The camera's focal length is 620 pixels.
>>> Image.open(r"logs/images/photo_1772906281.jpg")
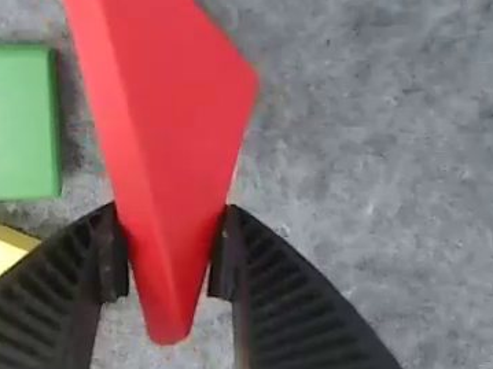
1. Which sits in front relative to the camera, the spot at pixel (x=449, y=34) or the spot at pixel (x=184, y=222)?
The spot at pixel (x=184, y=222)
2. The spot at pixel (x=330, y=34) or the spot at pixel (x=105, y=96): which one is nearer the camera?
The spot at pixel (x=105, y=96)
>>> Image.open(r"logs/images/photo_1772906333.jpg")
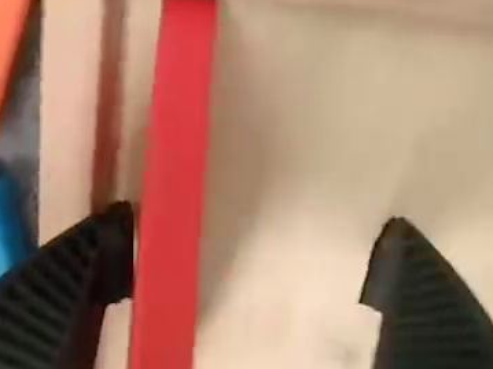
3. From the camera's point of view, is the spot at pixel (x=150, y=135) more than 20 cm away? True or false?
False
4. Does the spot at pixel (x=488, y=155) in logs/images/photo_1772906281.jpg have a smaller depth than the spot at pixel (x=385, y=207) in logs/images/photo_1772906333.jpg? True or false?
False
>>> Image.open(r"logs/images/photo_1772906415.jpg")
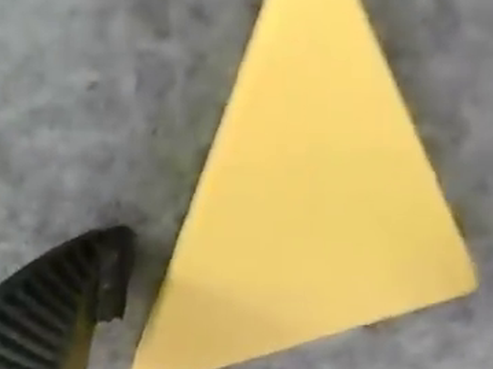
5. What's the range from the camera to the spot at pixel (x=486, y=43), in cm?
11.4 cm
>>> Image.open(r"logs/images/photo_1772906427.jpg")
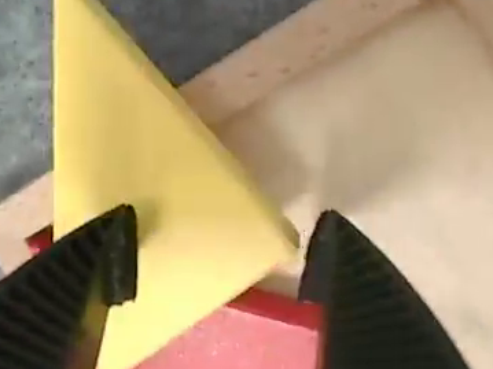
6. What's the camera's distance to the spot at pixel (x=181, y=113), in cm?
11.4 cm
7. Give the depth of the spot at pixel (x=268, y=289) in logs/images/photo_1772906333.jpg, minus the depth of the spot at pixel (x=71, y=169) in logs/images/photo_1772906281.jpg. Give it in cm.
-2.1 cm
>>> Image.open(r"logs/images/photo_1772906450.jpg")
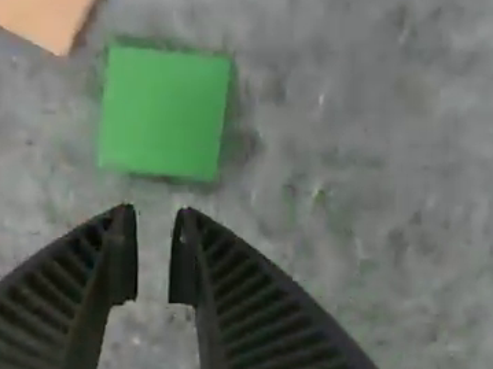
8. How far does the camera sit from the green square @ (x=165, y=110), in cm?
17.7 cm
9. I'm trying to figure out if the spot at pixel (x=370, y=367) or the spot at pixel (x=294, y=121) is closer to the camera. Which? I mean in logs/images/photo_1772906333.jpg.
The spot at pixel (x=294, y=121)
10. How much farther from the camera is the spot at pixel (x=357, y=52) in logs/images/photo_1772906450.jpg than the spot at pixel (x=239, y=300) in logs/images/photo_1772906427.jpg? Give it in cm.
5.6 cm
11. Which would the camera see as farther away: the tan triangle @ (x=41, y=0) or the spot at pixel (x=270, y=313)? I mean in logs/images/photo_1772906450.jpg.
The tan triangle @ (x=41, y=0)
